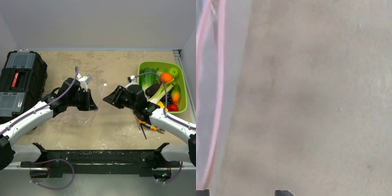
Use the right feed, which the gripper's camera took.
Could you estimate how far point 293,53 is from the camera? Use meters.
Somewhere near 0.339 m.
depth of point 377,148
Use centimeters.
Around 28.5 cm.
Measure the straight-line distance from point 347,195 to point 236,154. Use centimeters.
~12.5 cm
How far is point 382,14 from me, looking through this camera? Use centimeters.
It's 28.3 cm away.
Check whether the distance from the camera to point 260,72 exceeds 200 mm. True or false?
true
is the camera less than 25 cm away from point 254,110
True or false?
false
